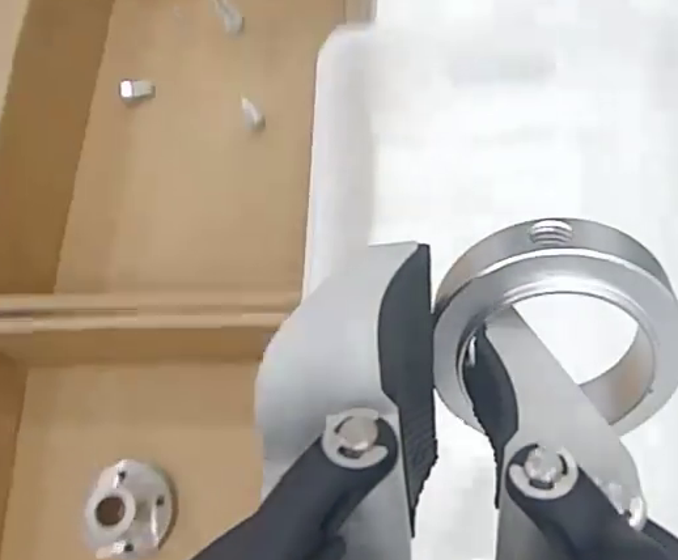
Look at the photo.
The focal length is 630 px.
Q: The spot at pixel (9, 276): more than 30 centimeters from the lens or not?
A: Yes.
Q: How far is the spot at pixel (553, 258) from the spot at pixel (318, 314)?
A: Around 4.3 centimeters.
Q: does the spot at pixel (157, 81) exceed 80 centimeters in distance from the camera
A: No.
